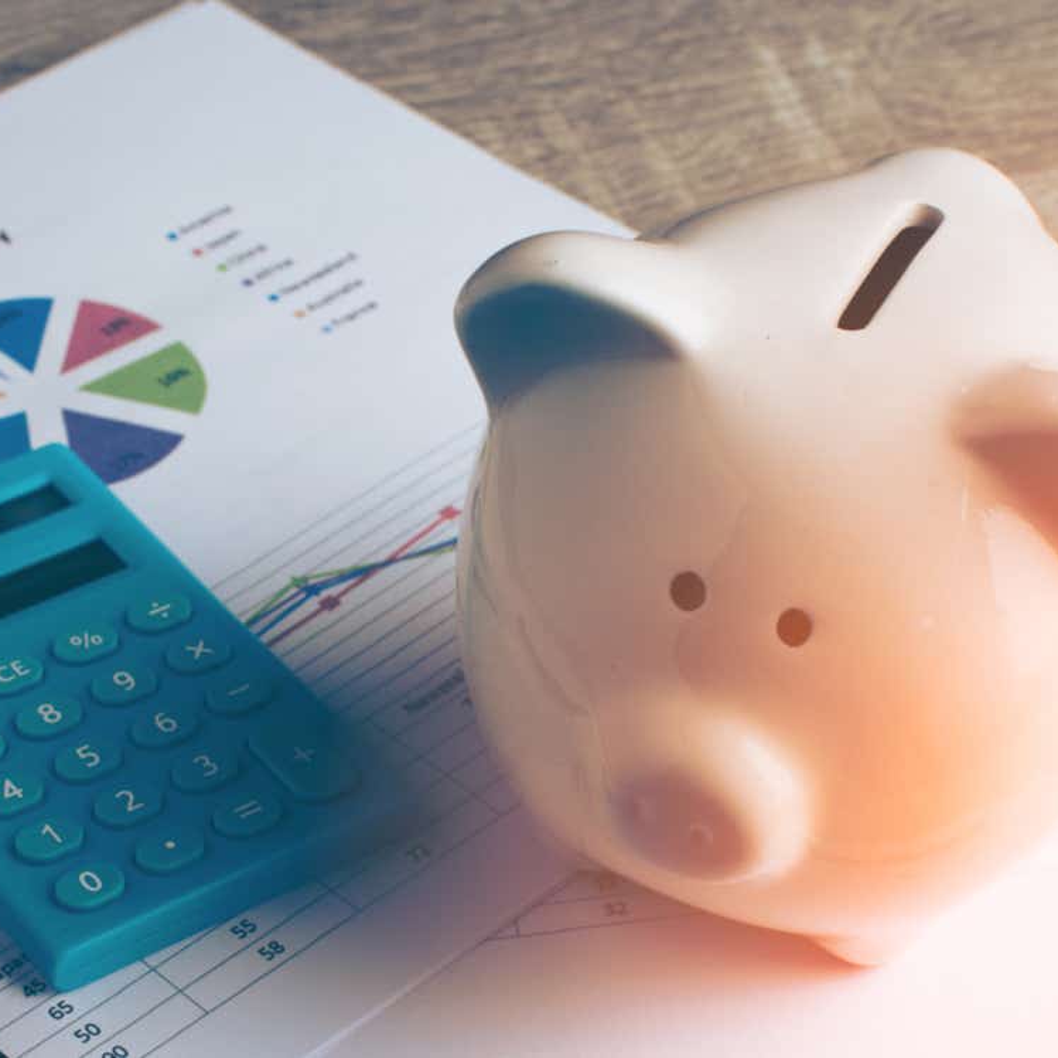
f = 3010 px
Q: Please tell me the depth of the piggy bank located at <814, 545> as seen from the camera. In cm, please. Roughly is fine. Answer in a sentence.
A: The piggy bank located at <814, 545> sits 40 centimetres from the camera.
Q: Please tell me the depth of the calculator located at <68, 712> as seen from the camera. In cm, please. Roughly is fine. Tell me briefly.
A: The calculator located at <68, 712> sits 49 centimetres from the camera.
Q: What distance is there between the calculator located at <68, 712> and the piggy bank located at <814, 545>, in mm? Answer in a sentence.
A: The direct distance between the calculator located at <68, 712> and the piggy bank located at <814, 545> works out to 145 millimetres.
